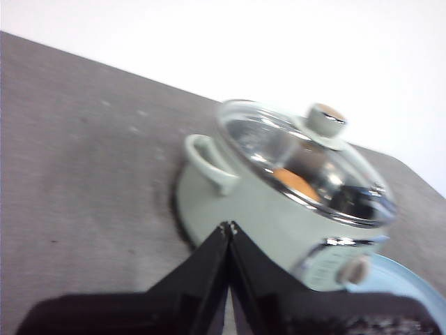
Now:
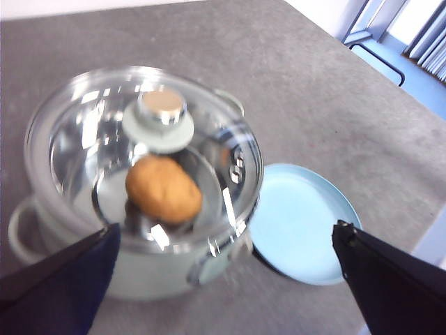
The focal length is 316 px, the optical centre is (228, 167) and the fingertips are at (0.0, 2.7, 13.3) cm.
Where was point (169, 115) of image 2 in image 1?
[335, 117]
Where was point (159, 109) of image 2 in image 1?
[328, 111]
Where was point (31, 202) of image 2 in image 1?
[204, 139]
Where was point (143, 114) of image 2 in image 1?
[316, 109]
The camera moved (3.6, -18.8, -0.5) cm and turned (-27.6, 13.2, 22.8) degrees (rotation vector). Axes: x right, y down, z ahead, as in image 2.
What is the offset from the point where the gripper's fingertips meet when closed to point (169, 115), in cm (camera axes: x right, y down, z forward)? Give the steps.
In image 1: (335, 117)
Lens distortion: small
Corrected for the turn = (335, 117) rotated by (27.6, -13.2, -22.8) degrees = (208, -91)
Parallax in y = -91 - 115 = -206 px
Pixels from centre = -91 - 167 = -258 px
Depth = (focal length * move down - pixels from centre * move ahead) / parallax = (316 * (-18.8) - (-258) * (-0.5)) / (-206) = (-5940.8 - 129) / (-206) = -6069.8 / (-206) = 29.5 cm
Right of the camera = (x - centre x) * depth / focal length = (169 - 228) * 29.5 / 316 = -5.5 cm
Down from the camera = (y - centre y) * depth / focal length = (115 - 167) * 29.5 / 316 = -4.9 cm
Offset = (right, down, depth) - fingertips = (-5.5, -4.9, 29.5) - (0.0, 2.7, 13.3) = (-5.5, -7.6, 16.2) cm
Between the fingers? no
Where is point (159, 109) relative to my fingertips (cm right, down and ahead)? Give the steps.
In image 1: (328, 111)
Lens distortion: small
Corrected for the turn = (328, 111) rotated by (27.6, -13.2, -22.8) degrees = (198, -97)
Parallax in y = -97 - 109 = -206 px
Pixels from centre = -97 - 167 = -264 px
Depth = (focal length * move down - pixels from centre * move ahead) / parallax = (316 * (-18.8) - (-264) * (-0.5)) / (-206) = (-5940.8 - 132) / (-206) = -6072.8 / (-206) = 29.5 cm
Right of the camera = (x - centre x) * depth / focal length = (159 - 228) * 29.5 / 316 = -6.4 cm
Down from the camera = (y - centre y) * depth / focal length = (109 - 167) * 29.5 / 316 = -5.4 cm
Offset = (right, down, depth) - fingertips = (-6.4, -5.4, 29.5) - (0.0, 2.7, 13.3) = (-6.4, -8.1, 16.2) cm
Between the fingers? no
